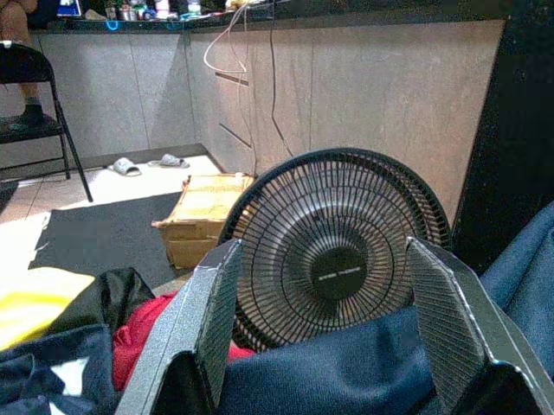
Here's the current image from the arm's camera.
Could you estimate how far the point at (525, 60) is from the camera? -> The camera is 0.43 m from the point at (525, 60).
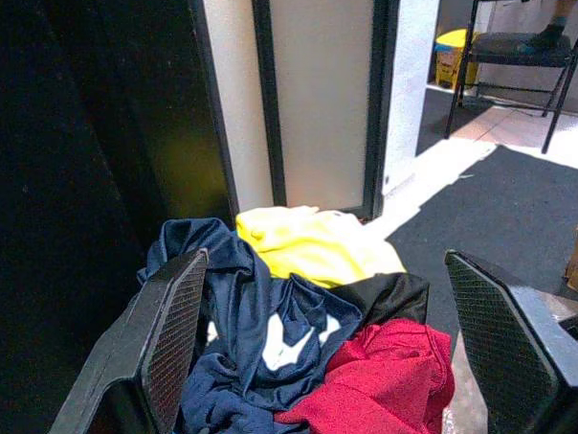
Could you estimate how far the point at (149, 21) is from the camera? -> The camera is 0.38 m from the point at (149, 21).
